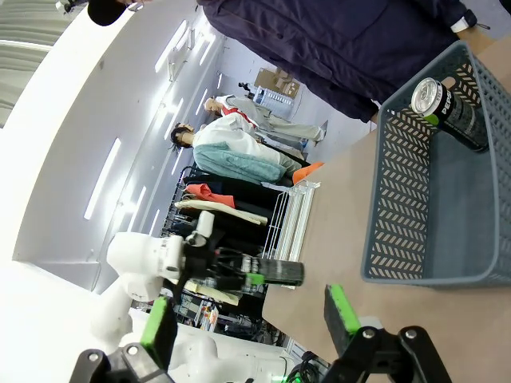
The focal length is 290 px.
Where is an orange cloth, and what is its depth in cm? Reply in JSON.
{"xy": [201, 191], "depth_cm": 198.6}
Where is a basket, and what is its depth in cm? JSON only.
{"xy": [439, 230], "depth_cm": 40.1}
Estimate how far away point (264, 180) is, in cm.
227.4
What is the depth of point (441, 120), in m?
0.325
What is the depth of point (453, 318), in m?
0.311
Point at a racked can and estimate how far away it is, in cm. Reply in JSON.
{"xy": [433, 101], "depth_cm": 31.4}
